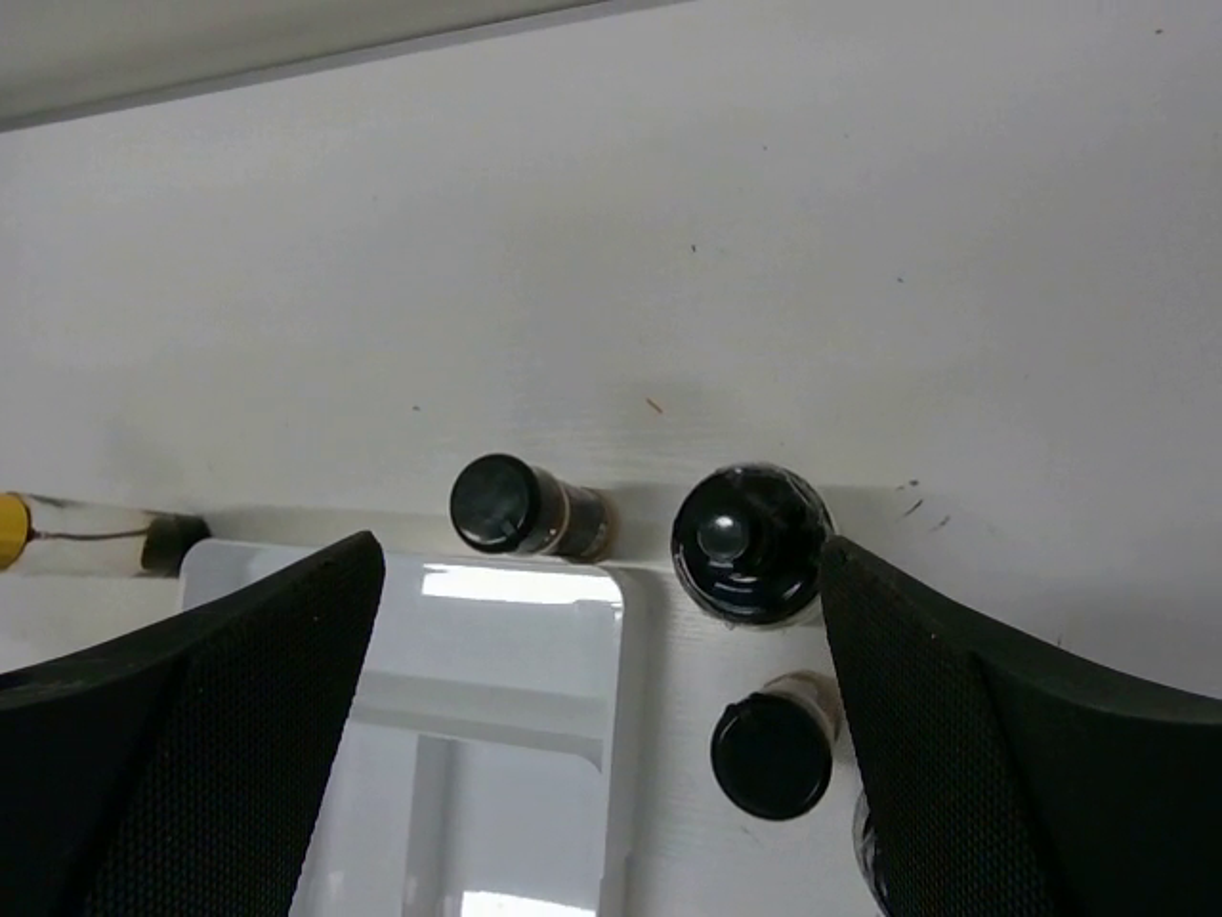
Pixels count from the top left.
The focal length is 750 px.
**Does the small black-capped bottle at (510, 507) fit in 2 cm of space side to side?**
no

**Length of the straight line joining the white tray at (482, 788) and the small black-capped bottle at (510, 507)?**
17.8 cm

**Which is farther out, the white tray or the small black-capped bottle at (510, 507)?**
the white tray

